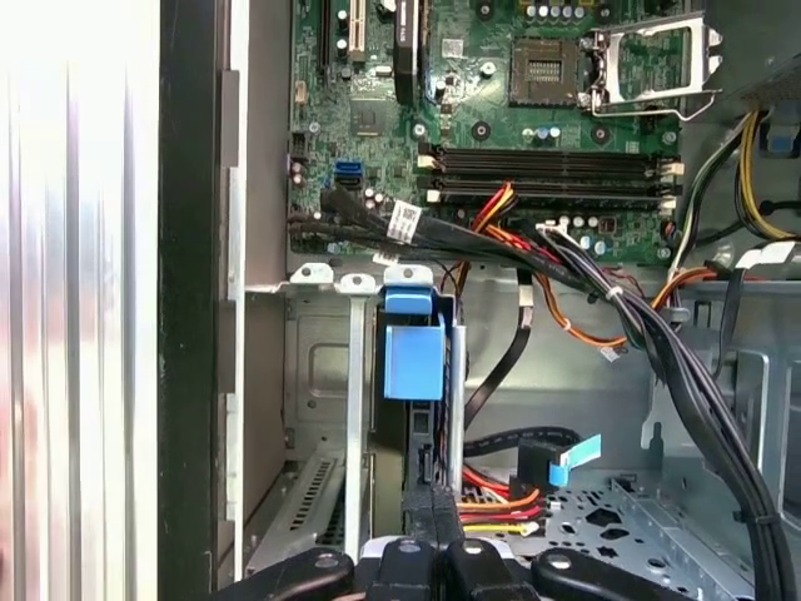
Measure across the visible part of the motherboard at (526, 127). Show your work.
Actual size ≈ 24.2 cm
Endpoints: (291, 118), (677, 133)
Size in the image = √((677 - 291)² + (133 - 118)²) = 386 px
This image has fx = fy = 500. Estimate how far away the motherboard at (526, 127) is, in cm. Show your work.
Depth = focal length × actual size / size in the image = 500 × 24.2 / 386 = 31.3 cm
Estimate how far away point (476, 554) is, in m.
0.107
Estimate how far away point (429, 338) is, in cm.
17.8
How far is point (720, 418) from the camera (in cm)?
22.0
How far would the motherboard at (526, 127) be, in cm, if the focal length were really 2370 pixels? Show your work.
Depth = focal length × actual size / size in the image = 2370 × 24.2 / 386 = 148.6 cm
